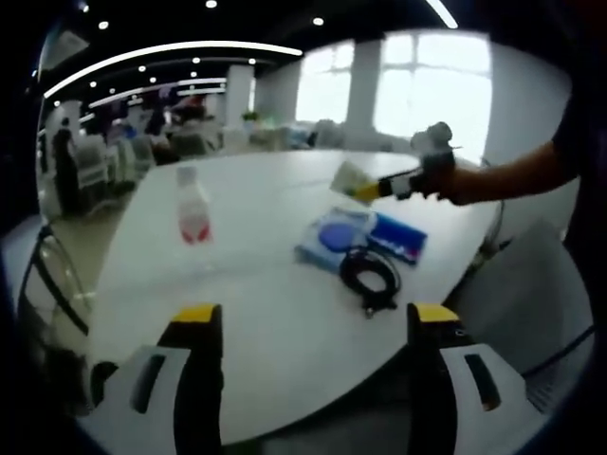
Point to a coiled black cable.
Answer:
(368, 275)

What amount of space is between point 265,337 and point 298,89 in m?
5.18

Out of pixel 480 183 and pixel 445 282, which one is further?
pixel 445 282

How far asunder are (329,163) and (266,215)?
27.05 inches

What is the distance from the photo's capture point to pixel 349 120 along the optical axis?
3.12 metres

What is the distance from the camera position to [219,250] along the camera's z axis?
35.4 cm

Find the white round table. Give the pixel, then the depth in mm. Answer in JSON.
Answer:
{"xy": [256, 313], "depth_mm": 250}

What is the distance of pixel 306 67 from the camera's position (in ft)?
12.10

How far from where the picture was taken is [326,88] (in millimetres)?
3452

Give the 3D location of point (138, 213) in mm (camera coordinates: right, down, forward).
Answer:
(-503, -27, 424)

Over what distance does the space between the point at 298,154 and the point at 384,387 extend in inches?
48.79

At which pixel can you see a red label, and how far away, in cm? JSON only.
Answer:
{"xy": [203, 232], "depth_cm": 26.7}

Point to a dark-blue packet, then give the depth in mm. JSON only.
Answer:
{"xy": [398, 239], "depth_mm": 416}

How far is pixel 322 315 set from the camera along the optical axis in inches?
10.29

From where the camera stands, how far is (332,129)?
7.831 feet

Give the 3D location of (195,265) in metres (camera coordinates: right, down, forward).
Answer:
(-0.205, 0.076, 0.309)

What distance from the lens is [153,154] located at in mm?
1677

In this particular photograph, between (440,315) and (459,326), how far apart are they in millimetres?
15

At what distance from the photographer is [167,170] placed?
2.597 feet

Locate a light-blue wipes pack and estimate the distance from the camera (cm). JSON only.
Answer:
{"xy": [327, 243], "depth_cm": 39.7}

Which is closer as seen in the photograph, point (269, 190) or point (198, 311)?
point (198, 311)

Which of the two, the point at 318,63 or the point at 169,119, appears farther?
the point at 318,63
